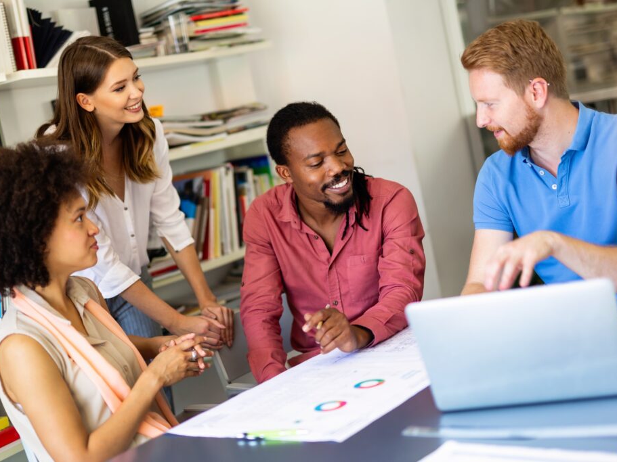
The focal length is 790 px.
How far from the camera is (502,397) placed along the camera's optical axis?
117 cm

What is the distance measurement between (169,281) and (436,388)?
1.93m

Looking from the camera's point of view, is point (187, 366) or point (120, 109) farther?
point (120, 109)

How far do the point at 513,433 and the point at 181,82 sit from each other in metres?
2.65

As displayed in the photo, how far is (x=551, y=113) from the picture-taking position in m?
1.84

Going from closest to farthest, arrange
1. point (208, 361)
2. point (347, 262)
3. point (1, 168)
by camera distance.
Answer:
point (1, 168) → point (347, 262) → point (208, 361)

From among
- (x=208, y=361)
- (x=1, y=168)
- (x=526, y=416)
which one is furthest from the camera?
(x=208, y=361)

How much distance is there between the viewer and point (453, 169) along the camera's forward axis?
338cm

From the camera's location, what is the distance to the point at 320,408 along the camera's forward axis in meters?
1.37

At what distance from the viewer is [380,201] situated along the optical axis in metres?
2.17

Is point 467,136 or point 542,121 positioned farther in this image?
point 467,136

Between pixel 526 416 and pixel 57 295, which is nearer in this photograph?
pixel 526 416

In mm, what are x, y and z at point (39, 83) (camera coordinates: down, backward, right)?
(-538, -2894, -980)

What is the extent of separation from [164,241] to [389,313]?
1097 mm

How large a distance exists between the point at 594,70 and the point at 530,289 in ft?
8.42

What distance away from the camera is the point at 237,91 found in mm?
3551

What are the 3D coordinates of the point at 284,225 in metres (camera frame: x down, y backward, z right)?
(-0.02, -2.25, -0.07)

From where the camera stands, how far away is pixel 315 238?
2195 mm

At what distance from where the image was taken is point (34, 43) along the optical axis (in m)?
2.70

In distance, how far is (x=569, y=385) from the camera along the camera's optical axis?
1.13 m

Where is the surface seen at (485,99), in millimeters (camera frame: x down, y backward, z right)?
(-311, -1869, 420)

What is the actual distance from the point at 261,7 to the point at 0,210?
227 centimetres

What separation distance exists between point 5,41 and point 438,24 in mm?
1763
